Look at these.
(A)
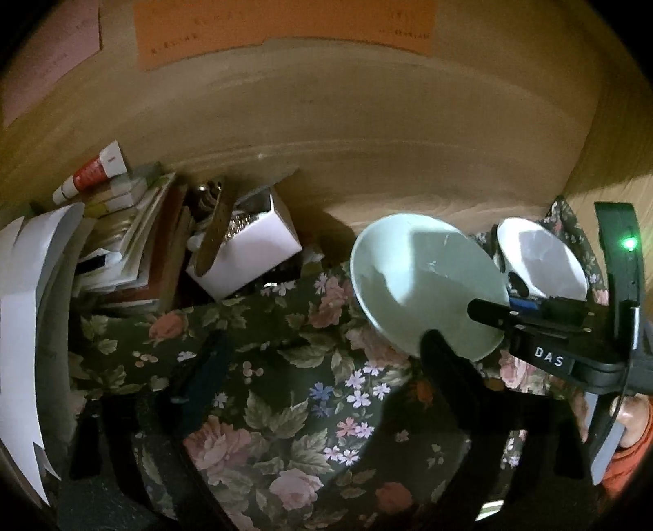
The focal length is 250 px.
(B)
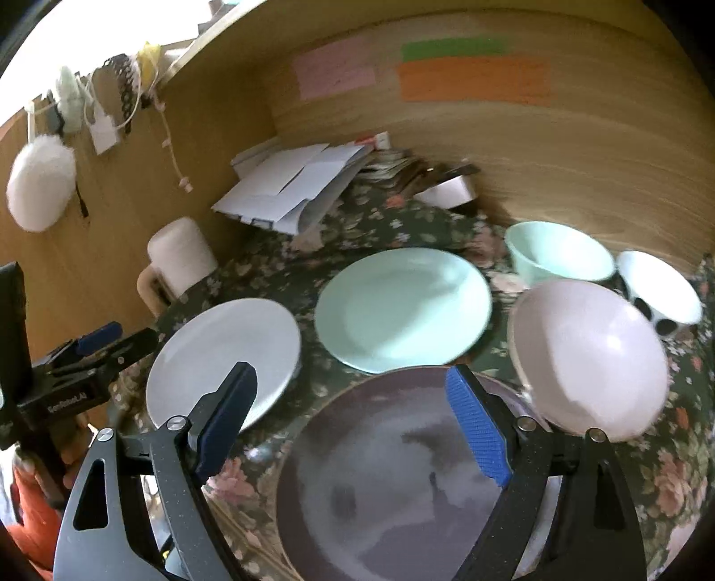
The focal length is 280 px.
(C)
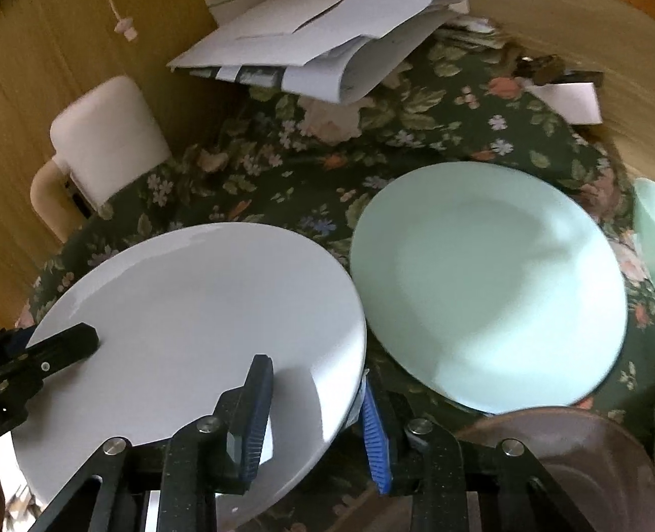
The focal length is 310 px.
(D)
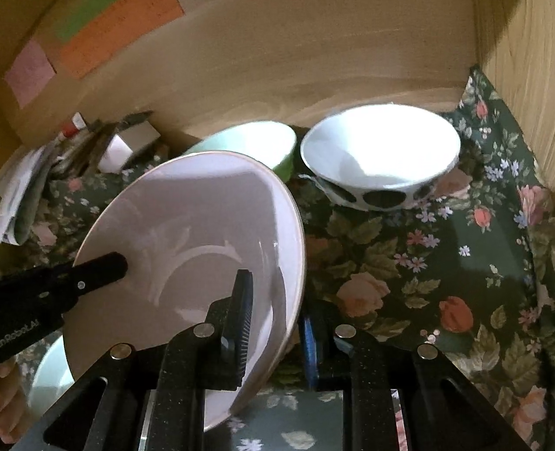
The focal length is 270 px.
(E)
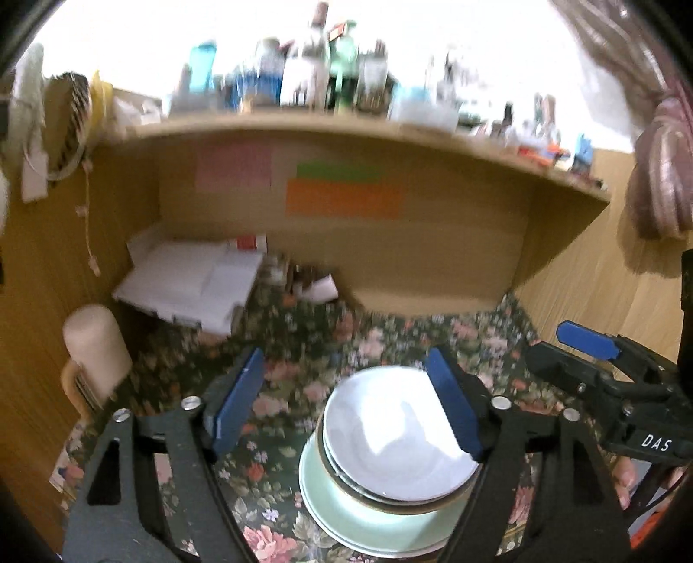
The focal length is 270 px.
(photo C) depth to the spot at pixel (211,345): 13.9 centimeters
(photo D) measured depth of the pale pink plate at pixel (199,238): 16.8 centimeters
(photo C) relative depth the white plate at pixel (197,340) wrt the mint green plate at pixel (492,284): -2.8 centimeters
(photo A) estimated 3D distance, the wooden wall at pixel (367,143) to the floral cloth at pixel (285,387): 20.0 centimeters
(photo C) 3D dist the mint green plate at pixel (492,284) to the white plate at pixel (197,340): 16.8 centimeters
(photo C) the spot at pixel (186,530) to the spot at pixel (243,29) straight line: 28.9 centimeters
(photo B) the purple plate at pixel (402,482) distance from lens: 16.0 centimeters
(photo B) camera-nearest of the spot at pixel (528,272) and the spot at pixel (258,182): the spot at pixel (528,272)
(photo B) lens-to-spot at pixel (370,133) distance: 37.5 centimeters
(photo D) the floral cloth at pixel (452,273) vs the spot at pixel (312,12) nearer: the floral cloth at pixel (452,273)
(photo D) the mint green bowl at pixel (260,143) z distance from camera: 31.0 centimeters
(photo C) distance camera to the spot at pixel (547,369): 12.7 centimeters
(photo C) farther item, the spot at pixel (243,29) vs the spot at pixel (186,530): the spot at pixel (243,29)
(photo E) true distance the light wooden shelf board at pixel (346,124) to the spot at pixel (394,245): 31.2 centimeters
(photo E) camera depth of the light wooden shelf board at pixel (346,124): 21.4 centimeters
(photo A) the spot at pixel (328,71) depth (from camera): 13.4 centimeters
